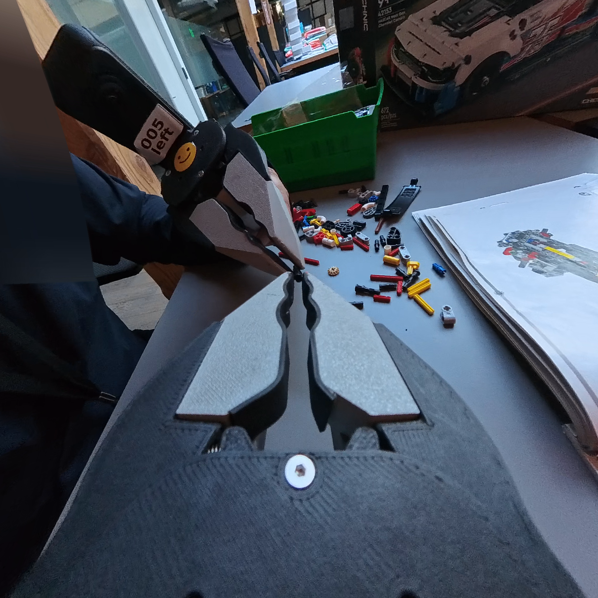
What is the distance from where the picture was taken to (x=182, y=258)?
1.222 feet

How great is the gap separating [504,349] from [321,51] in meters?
3.266

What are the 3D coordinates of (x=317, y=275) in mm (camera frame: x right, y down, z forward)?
(21, -27, 285)

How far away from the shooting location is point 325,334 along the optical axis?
3.57 inches

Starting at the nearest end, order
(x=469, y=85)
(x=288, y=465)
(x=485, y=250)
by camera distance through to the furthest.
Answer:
(x=288, y=465) < (x=485, y=250) < (x=469, y=85)

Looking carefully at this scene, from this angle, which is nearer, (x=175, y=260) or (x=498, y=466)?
(x=498, y=466)

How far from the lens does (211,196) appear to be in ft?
0.675

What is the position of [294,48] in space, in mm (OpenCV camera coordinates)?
(-62, -3219, 3223)

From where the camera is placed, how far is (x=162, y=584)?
0.122 feet

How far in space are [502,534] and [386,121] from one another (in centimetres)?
68.2

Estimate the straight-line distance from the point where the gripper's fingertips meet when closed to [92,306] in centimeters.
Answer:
27.9

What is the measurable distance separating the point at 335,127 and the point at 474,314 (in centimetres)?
32.0

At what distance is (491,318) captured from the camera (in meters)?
0.187

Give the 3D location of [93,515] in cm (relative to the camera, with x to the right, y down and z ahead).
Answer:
(-3.8, 4.0, 4.7)

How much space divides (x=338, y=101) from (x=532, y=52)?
0.987 ft

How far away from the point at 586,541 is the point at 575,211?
0.896 ft

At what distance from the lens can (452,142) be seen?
437 millimetres

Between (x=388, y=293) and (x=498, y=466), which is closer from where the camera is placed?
(x=498, y=466)

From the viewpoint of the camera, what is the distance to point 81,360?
0.847ft

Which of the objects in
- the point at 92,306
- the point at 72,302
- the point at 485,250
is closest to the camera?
the point at 485,250

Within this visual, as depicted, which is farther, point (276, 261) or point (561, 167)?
point (561, 167)

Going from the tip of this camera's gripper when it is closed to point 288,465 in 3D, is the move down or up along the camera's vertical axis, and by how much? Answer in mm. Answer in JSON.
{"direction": "down", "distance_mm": 48}

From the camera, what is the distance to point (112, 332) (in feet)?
1.023

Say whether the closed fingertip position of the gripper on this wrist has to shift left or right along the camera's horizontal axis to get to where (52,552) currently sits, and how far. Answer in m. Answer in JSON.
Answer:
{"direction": "left", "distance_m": 0.042}

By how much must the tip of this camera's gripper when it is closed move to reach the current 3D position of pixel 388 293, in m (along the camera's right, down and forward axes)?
(0.086, 0.009, 0.088)

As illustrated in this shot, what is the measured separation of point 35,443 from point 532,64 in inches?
30.64

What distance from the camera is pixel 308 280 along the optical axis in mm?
125
